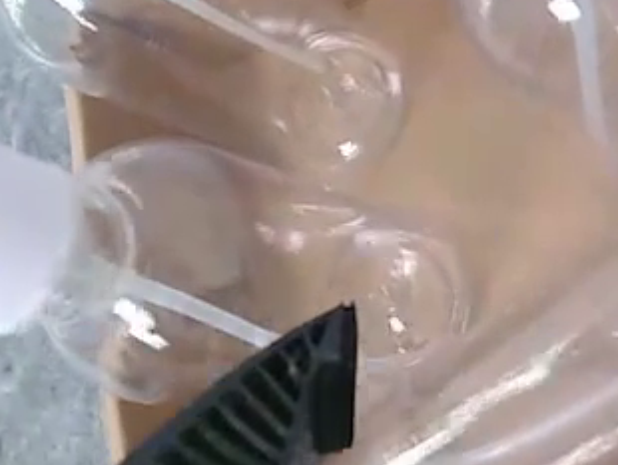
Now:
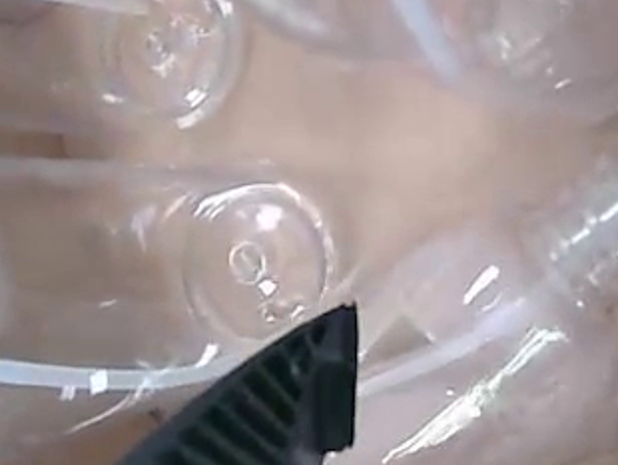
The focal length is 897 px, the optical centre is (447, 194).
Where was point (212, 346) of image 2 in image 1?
hidden
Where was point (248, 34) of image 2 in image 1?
[407, 106]
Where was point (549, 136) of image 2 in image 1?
out of view
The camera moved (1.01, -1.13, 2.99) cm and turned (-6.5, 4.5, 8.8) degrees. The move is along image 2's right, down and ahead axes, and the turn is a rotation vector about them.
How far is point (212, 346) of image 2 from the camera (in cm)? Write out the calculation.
Match in image 1: hidden, so can't triangulate
Depth by eye: about 20.3 cm
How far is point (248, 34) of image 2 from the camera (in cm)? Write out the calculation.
Match in image 1: (407, 106)
Lens distortion: small
Corrected for the turn = (407, 106) rotated by (6.5, -4.5, -8.8) degrees = (314, 14)
Shift in x = 314 - 248 = 66 px
Pixels from centre = 314 - 447 = -133 px
Depth = (focal length * move right - pixels from centre * move ahead) / shift = (897 * 1.01 - (-133) * 2.99) / 66 = (905.97 - (-397.67)) / 66 = 1303.64 / 66 = 19.8 cm
